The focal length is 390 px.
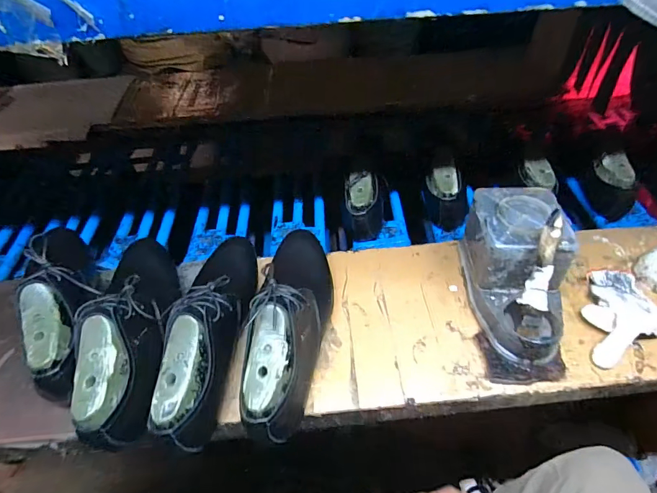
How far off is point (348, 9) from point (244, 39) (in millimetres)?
2632

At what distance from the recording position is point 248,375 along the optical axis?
0.389 metres

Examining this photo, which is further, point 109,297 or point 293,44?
point 293,44

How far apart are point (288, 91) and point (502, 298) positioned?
1.338 m

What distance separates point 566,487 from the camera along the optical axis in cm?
50.4

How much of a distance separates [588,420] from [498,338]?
69.7cm

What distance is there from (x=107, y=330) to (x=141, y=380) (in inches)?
2.58

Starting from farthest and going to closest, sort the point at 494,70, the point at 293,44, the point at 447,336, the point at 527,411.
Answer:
the point at 293,44
the point at 494,70
the point at 527,411
the point at 447,336

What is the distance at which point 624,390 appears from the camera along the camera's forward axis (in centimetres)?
45.2

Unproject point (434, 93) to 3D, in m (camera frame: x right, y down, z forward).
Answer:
(0.371, -0.530, 1.322)

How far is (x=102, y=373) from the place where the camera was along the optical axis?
0.402m

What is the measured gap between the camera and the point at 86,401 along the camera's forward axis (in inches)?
15.21

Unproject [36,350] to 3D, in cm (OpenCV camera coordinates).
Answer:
(-31.4, 11.2, 42.7)

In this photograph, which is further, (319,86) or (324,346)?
(319,86)

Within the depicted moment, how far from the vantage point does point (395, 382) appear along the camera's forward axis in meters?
0.451

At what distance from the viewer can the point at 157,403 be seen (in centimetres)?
38.0

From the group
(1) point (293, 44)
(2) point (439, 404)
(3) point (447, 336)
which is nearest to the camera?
(2) point (439, 404)

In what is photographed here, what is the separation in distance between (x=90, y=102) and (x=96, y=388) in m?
0.767

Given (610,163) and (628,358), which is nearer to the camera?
(628,358)

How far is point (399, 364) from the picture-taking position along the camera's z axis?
465mm

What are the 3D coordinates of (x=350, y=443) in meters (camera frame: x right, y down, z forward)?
(0.056, 0.484, 0.949)

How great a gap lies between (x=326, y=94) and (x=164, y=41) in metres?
1.442

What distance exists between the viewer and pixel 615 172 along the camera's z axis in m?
0.598
